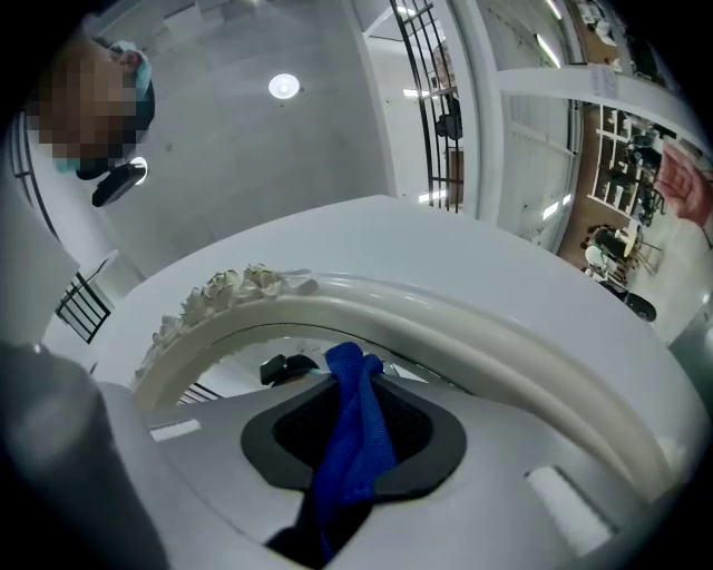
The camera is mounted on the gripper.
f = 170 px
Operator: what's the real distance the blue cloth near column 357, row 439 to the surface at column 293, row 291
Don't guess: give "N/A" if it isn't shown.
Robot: 13.4 cm
